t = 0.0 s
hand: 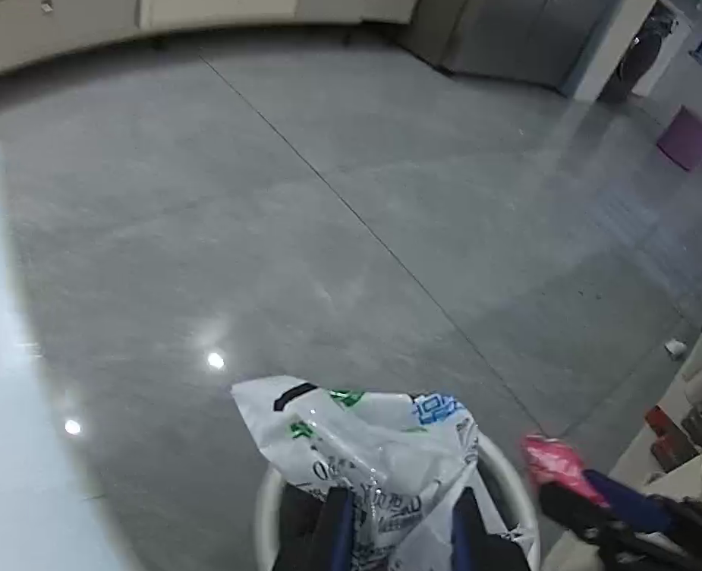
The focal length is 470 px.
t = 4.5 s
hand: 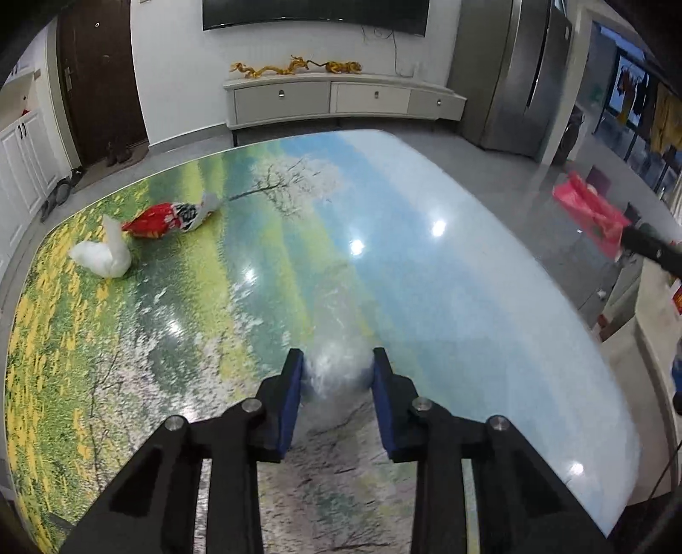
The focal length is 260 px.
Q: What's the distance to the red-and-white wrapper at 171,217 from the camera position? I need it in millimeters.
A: 179 mm
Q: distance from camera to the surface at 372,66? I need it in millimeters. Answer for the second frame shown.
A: 1427 mm
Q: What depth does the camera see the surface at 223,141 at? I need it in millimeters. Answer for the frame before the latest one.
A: 1141 mm
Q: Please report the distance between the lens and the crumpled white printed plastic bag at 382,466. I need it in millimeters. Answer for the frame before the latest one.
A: 124 mm
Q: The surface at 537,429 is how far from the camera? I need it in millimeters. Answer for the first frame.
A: 769 mm
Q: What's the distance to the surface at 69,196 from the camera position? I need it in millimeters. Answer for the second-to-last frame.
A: 895 mm
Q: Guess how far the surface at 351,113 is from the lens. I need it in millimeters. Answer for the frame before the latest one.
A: 1410 mm
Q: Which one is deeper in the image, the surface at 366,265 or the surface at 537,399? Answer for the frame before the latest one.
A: the surface at 366,265
